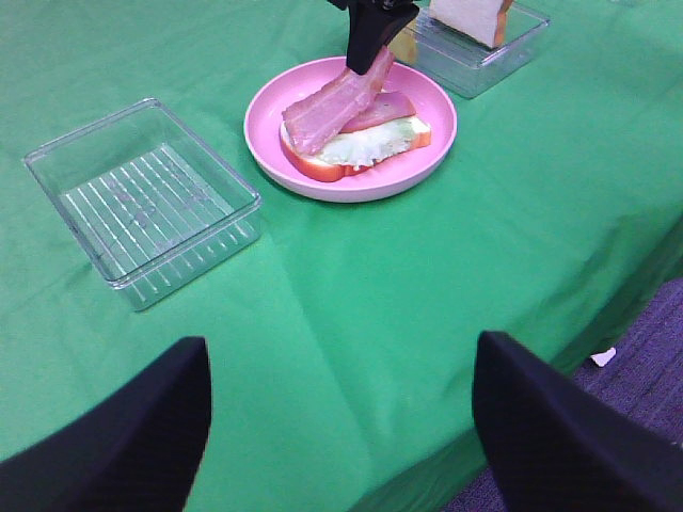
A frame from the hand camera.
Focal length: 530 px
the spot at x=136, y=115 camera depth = 20.5 inches.
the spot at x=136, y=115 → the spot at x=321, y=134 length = 7.3 inches.
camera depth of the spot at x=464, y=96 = 23.2 inches.
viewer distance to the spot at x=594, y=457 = 2.8 inches.
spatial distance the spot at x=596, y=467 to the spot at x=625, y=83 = 24.8 inches.
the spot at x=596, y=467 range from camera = 2.7 inches.
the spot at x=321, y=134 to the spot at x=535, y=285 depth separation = 3.0 inches.
